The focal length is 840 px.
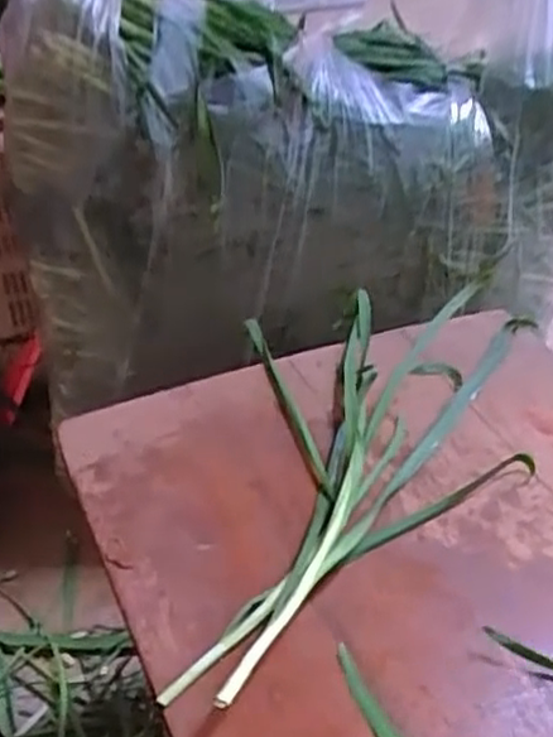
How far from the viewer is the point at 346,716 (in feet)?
1.535

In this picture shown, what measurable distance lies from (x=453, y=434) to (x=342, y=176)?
30.3 centimetres

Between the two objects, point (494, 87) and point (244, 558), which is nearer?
point (244, 558)

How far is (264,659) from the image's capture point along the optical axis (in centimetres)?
48.5

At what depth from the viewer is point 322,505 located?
1.921 ft

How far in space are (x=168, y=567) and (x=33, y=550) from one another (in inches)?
20.78

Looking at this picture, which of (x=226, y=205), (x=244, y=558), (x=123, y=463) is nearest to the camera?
(x=244, y=558)

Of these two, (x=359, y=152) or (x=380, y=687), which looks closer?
(x=380, y=687)

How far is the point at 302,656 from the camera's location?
0.491 m

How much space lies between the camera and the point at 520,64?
845 millimetres

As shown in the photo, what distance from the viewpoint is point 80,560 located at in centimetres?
101.2

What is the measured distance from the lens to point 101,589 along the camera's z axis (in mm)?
962

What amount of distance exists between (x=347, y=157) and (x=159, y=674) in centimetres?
52.4

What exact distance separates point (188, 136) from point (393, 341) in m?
0.262

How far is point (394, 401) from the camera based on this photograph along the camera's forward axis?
2.243 feet

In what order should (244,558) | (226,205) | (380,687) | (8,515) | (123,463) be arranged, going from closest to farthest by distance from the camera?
(380,687) < (244,558) < (123,463) < (226,205) < (8,515)

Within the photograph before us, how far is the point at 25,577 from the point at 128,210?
46.1cm

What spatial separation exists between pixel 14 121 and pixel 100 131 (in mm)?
97

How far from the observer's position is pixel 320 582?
1.710 feet

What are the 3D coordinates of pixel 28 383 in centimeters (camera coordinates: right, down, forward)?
(-34.7, 2.1, 118.6)

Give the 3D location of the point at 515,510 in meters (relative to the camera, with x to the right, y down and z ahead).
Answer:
(0.171, 0.102, 0.594)

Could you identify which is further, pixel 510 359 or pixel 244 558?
pixel 510 359

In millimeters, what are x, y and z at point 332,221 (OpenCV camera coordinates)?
(55, -143, 843)
